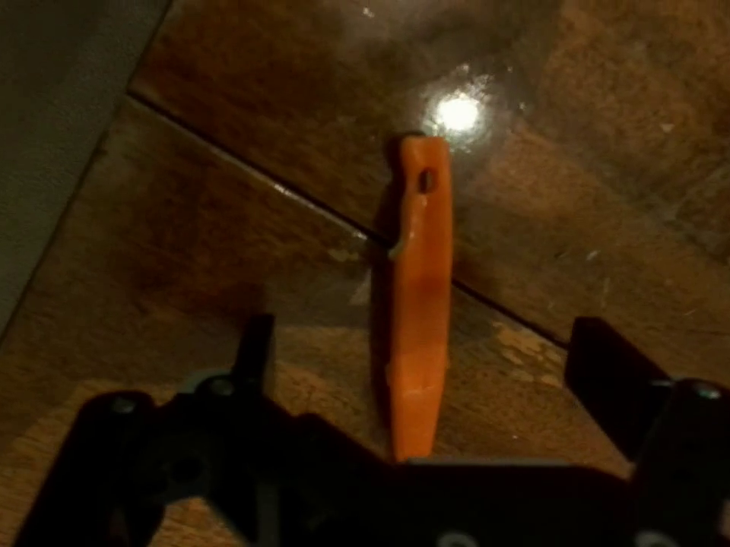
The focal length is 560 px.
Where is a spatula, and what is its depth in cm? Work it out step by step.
Location: (423, 307)
Edges: (391, 297), (450, 298)
Size in the image = sqrt((450 - 391)^2 + (298 - 297)^2) = 59 px
Physical size: about 1.7 cm
Distance from the camera = focal length * physical size / size in the image = 560 * 1.7 / 59 = 16.1 cm
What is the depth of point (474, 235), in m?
0.171
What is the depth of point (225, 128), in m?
0.143
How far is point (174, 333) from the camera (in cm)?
16.0
